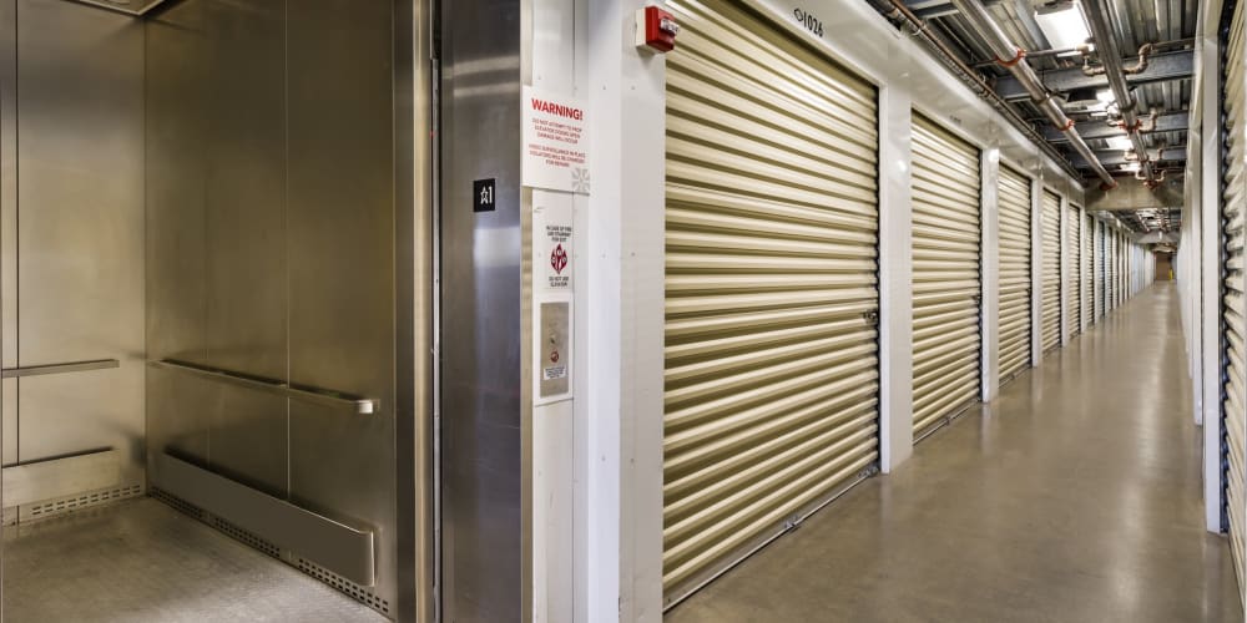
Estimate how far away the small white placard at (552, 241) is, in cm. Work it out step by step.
Endpoints: (553, 192), (551, 293)
True span ≈ 36.9 cm
Span in pixels = √((553 − 551)² + (293 − 192)²) = 101 px
Focal length ≈ 730 px
Distance = focal length × true span ÷ span in pixels = 730 × 36.9 ÷ 101 = 266.7 cm
